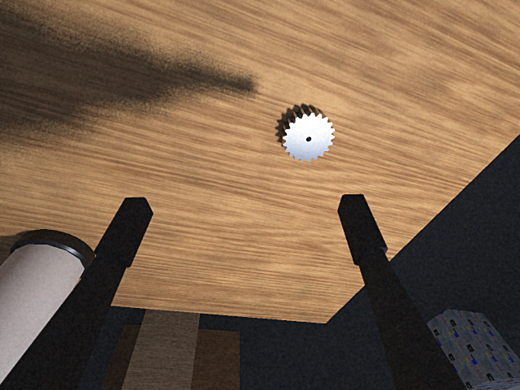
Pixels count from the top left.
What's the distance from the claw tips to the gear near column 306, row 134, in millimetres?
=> 132mm
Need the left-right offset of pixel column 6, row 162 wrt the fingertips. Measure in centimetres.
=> left: 25.4cm
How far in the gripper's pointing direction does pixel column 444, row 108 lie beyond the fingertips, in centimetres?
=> 14.9cm
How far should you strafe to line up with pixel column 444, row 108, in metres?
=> right: 0.196m
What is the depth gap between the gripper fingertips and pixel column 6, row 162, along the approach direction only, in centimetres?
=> 11.4cm
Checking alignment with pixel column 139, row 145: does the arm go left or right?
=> left
